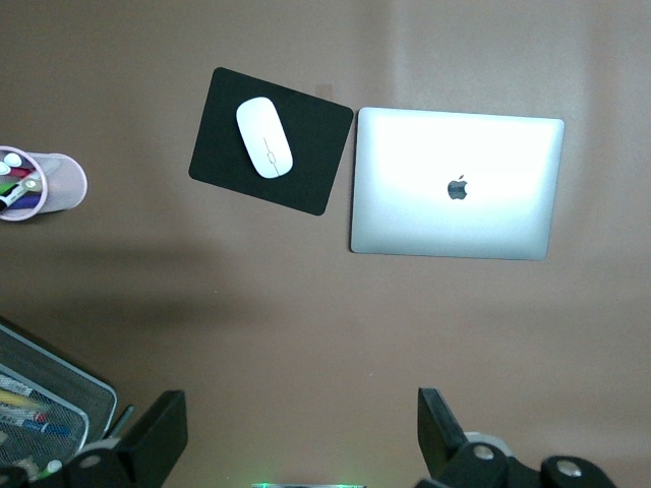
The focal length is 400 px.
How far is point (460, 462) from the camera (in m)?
0.10
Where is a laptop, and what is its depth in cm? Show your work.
Position in the image: (455, 185)
Opposite edges: (354, 179), (555, 192)
Span in the image = sqrt((555 - 354)^2 + (192 - 179)^2) = 201 px
Real span: about 30.5 cm
Depth = focal length * real span / span in the image = 400 * 30.5 / 201 = 60.7 cm
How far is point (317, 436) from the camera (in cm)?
66.0
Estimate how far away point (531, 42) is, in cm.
55.7
